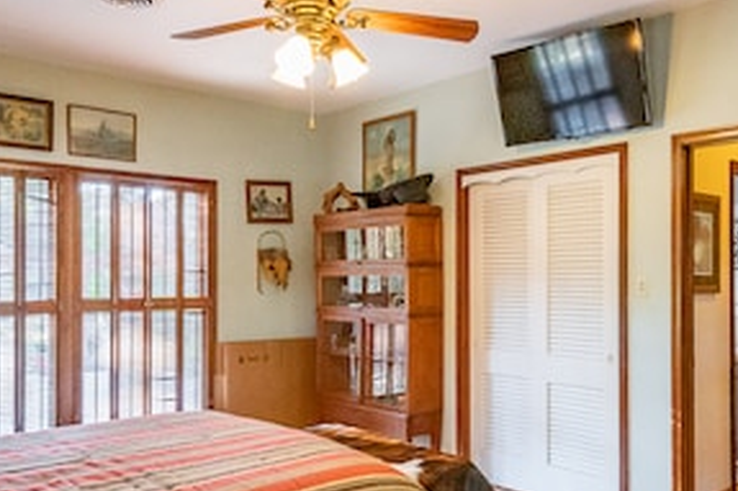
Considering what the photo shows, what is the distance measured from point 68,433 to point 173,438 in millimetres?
454

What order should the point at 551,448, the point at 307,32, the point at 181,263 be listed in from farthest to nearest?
1. the point at 181,263
2. the point at 551,448
3. the point at 307,32

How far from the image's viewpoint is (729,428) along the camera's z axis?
4.20 m

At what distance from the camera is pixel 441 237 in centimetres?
479

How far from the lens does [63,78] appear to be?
4.50 metres

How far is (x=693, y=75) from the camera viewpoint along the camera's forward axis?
3580 millimetres

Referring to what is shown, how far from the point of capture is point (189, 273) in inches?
195

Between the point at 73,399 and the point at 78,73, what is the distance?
6.46ft

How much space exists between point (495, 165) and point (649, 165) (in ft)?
3.28

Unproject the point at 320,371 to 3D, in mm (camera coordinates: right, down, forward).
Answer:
(-359, 947, 5285)

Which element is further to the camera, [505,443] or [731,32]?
[505,443]

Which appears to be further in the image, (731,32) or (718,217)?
(718,217)

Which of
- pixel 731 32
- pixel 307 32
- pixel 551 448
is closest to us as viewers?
pixel 307 32

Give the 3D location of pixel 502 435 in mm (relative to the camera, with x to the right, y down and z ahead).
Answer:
(841, 1204, 4424)

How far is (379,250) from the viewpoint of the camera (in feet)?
16.1

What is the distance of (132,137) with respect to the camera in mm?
4730

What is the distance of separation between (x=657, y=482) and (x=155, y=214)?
11.3 ft

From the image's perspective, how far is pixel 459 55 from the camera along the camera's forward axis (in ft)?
14.2

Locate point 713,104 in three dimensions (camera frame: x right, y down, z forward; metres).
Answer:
(1.62, -0.64, 3.50)

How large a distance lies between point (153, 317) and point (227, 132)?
1.38 m

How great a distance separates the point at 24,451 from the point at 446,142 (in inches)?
128

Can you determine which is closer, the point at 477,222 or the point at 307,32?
the point at 307,32

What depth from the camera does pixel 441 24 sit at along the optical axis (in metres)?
2.64
